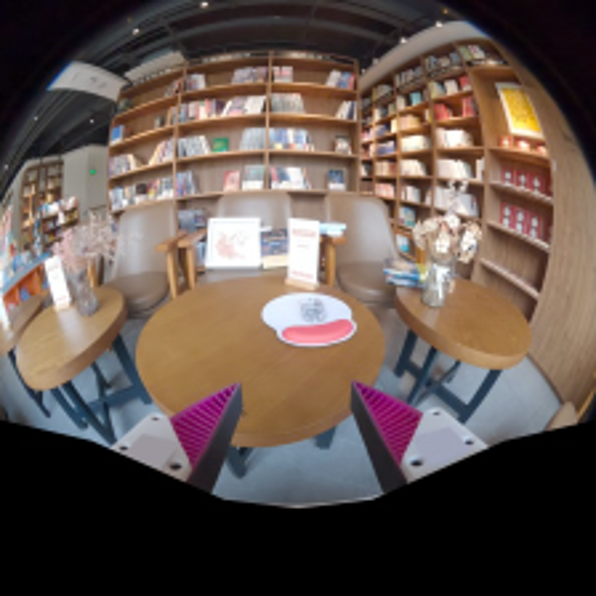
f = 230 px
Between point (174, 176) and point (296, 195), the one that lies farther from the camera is point (296, 195).
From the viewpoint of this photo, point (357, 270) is 1.2 m away.
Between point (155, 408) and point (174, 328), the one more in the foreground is point (174, 328).
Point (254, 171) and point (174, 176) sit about 0.8 m from each other.
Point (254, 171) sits 1.9 m from the camera.
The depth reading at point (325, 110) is 1.9 m.
